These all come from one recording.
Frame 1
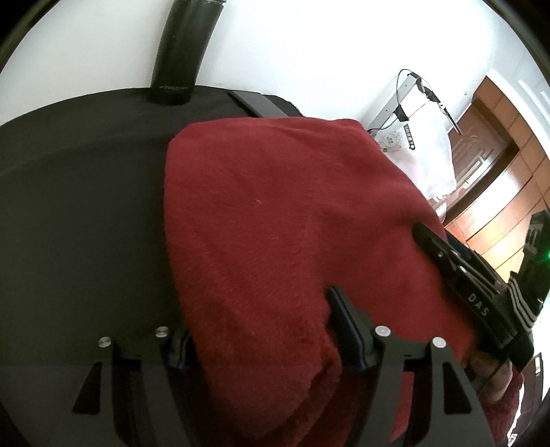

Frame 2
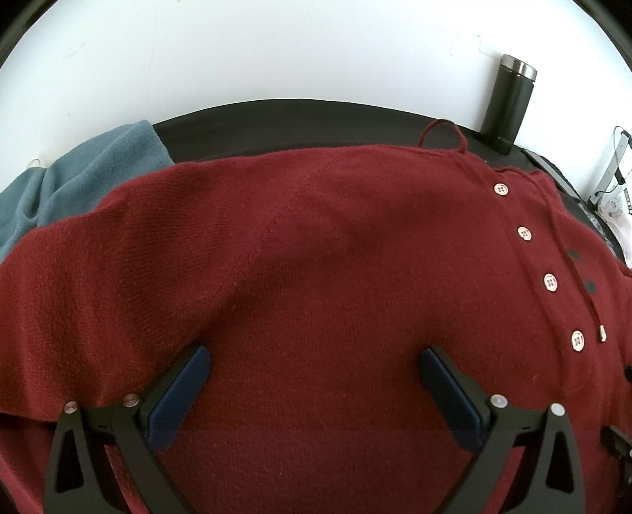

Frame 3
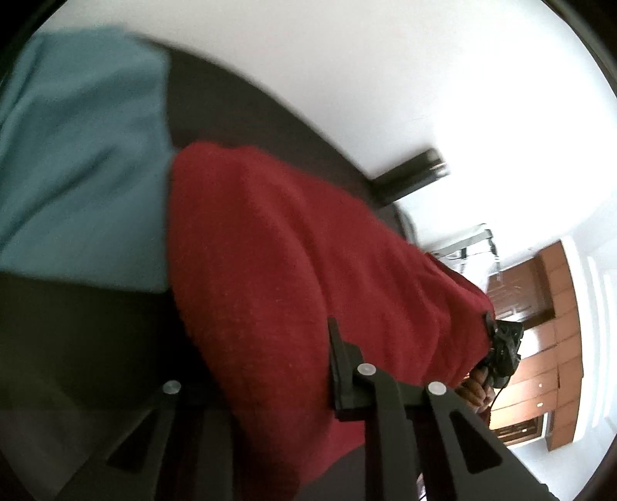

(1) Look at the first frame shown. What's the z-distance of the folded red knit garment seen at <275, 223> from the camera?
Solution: That's 0.114 m.
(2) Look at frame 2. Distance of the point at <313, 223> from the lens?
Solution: It's roughly 0.118 m from the lens.
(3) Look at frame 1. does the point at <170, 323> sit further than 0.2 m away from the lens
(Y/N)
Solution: N
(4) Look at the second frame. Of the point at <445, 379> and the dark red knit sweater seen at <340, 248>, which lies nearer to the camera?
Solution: The nearer one is the point at <445, 379>.
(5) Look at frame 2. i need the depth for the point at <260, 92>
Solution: The camera is 0.304 m from the point at <260, 92>.
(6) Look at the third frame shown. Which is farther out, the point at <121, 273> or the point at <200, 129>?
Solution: The more distant is the point at <200, 129>.
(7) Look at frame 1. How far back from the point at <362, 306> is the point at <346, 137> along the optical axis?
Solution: Something like 0.071 m.
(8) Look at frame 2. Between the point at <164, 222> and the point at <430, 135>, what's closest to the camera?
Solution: The point at <164, 222> is in front.
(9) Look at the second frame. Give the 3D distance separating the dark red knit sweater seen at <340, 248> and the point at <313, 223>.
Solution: Roughly 0.018 m in a straight line.
